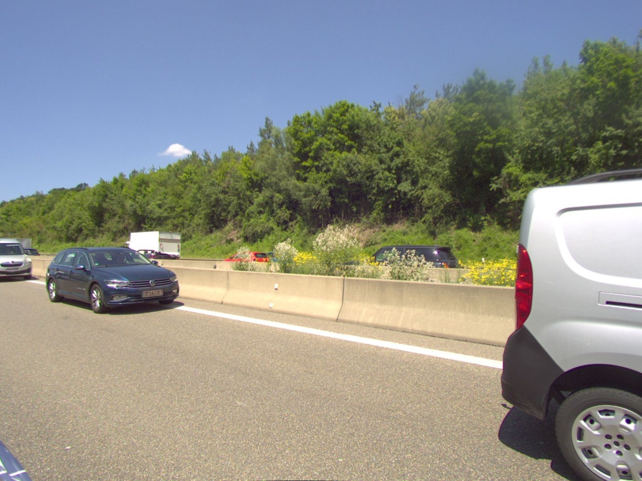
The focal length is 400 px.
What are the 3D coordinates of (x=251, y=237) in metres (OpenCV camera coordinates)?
(-8.81, -0.34, 50.44)

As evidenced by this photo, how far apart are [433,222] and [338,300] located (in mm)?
31966

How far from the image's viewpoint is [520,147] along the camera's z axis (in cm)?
3444

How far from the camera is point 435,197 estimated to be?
3775 centimetres

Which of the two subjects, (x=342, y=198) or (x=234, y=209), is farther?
(x=234, y=209)

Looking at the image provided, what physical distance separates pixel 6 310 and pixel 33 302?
1.30 m

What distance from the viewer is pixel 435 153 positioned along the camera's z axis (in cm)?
3660

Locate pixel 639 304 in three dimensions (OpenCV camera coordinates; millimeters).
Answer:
(1753, 341, 2291)

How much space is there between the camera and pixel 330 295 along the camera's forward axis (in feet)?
25.6

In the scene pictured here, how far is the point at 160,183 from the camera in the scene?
234 feet

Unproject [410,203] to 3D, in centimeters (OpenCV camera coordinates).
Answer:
(887, -362, 4041)

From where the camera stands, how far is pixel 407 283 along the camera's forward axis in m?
6.80

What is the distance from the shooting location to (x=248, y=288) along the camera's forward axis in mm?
9300

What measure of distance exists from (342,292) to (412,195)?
3249 centimetres

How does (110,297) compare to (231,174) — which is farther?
(231,174)

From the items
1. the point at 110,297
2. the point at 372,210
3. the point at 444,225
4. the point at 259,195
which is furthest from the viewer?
the point at 259,195

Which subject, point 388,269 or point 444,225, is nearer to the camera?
point 388,269

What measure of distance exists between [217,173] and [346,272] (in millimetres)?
55158

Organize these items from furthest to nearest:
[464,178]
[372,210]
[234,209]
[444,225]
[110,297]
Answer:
[234,209] > [372,210] > [464,178] > [444,225] > [110,297]

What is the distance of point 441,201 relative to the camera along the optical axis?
37.7 m

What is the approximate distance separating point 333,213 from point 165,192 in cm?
3566

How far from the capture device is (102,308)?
867 centimetres

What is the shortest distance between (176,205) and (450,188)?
44164 mm
